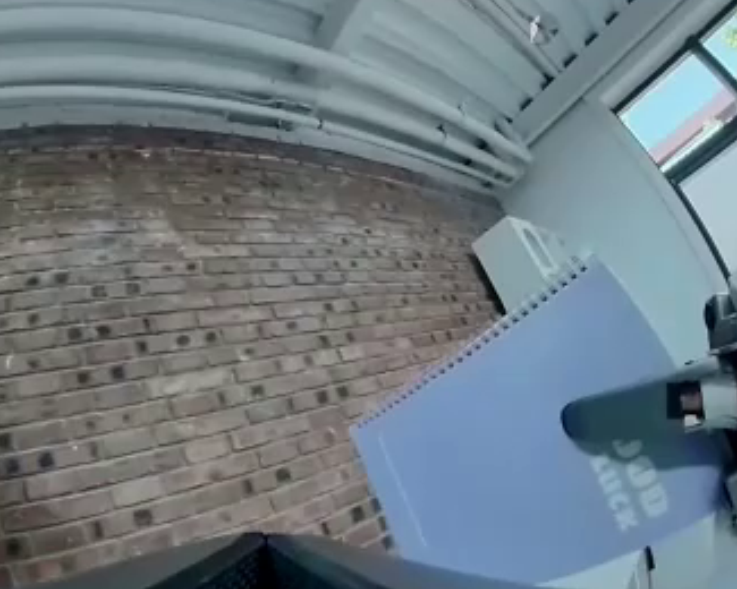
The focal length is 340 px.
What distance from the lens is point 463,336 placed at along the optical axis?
1.593 m

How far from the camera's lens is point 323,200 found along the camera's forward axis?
1.500m

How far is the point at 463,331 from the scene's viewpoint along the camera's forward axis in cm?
160.9

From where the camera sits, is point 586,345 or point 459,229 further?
point 459,229

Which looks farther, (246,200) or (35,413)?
(246,200)

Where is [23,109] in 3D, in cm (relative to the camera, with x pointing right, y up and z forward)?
(-116.2, 77.0, 80.7)

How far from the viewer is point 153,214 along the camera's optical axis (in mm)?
953

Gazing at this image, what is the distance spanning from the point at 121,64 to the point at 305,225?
885mm

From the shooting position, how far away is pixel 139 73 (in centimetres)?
94.6

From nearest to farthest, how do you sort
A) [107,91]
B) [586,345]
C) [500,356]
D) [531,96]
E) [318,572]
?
[318,572] → [586,345] → [500,356] → [107,91] → [531,96]

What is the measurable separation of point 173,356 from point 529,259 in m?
1.677

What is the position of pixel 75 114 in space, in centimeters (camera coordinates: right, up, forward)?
(-103.2, 76.0, 95.9)

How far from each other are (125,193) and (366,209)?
3.429ft

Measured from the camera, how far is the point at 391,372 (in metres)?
1.195

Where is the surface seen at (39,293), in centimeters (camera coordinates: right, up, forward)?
(-81.0, 4.4, 61.6)

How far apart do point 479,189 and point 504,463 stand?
9.719ft

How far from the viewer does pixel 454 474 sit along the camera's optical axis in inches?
9.73

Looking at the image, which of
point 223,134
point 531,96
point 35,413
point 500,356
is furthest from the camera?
point 531,96

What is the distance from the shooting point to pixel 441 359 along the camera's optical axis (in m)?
1.407

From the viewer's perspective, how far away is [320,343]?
1072 mm

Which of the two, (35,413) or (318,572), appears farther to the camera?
(35,413)

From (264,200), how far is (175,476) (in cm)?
103.4

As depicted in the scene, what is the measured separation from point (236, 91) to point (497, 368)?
4.739 ft
